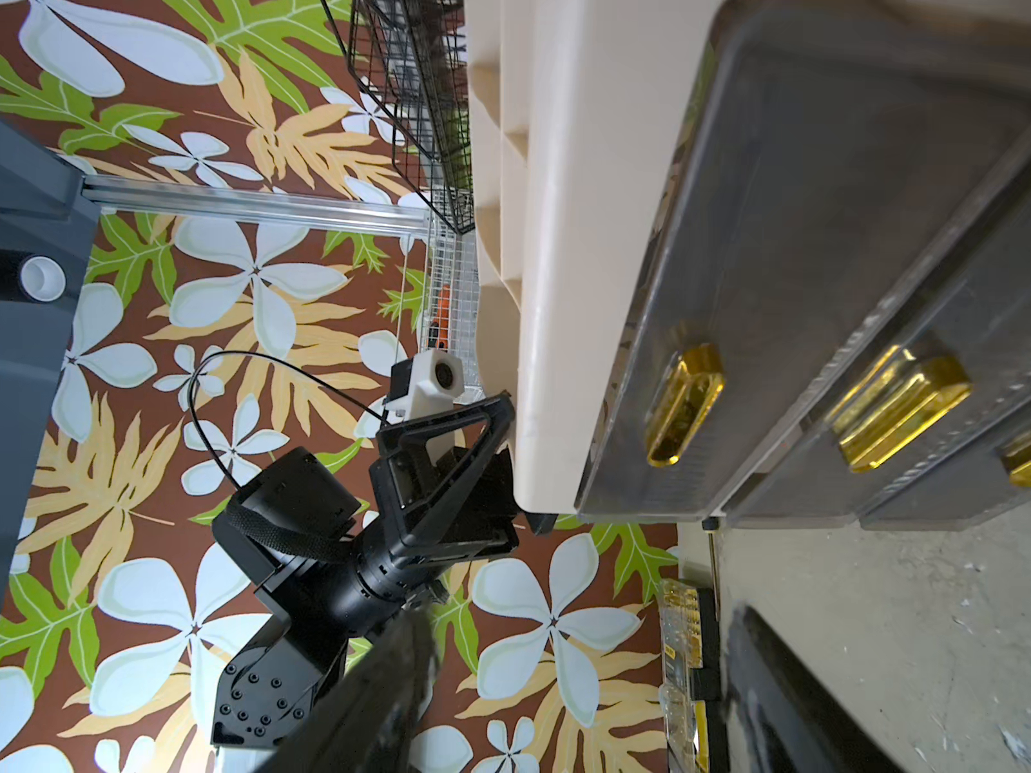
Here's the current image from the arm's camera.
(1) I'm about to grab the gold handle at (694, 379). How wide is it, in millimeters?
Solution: 15
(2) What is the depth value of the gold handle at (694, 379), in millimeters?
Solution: 118
